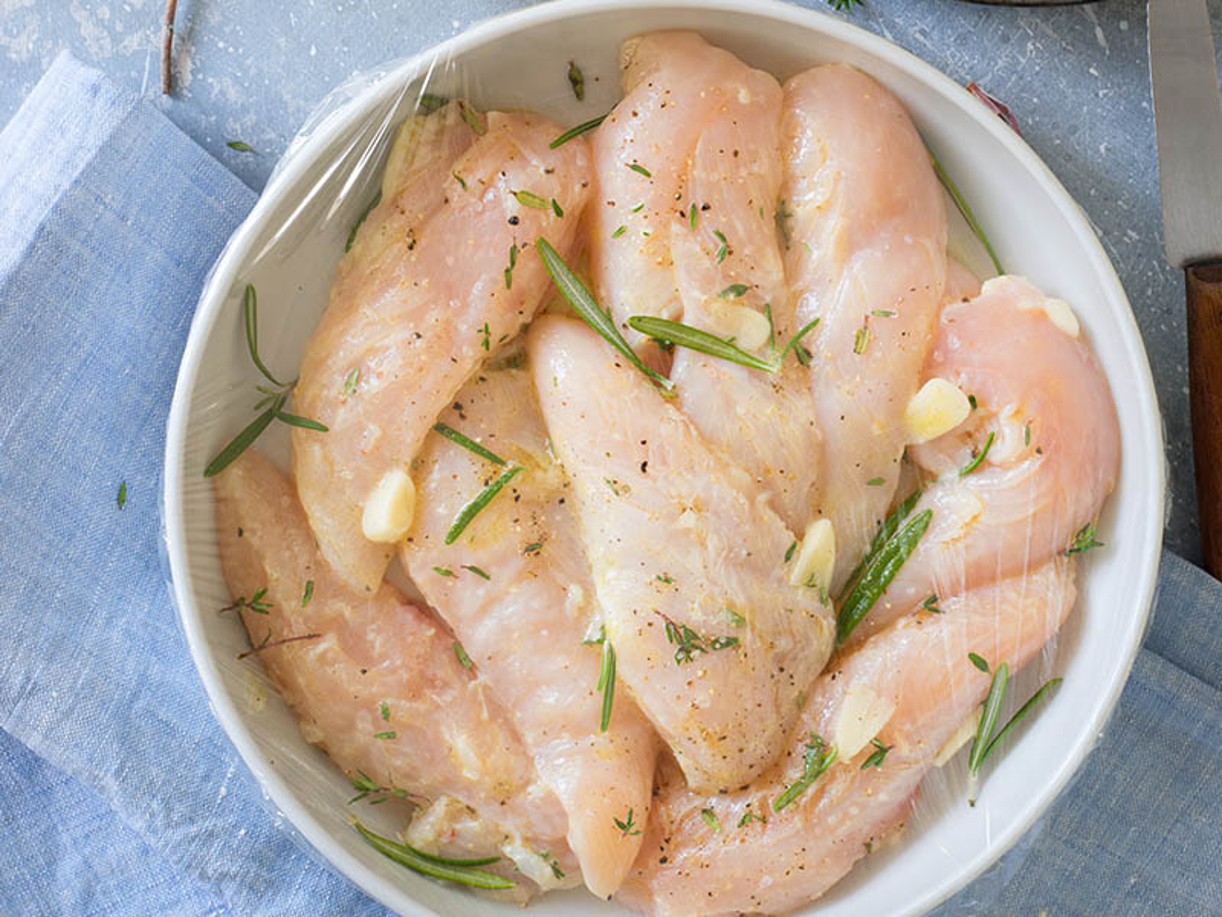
Input: From the image, estimate how long the green herb leaf located at x=434, y=862 really is.
Output: about 4.3 centimetres
Input: Identify the larger of the rosemary sprig located at x=269, y=395 and the sliced garlic clove located at x=814, y=557.
Output: the rosemary sprig
Input: 2 centimetres of clearance, enough for the raw chicken breast strip located at x=859, y=280? Return a boolean.
Output: false
Input: From the image, estimate how long the raw chicken breast strip located at x=859, y=280 really is.
Output: about 12.6 centimetres
Input: Determine the physical width of the green herb leaf located at x=434, y=862.
Output: about 0.5 centimetres
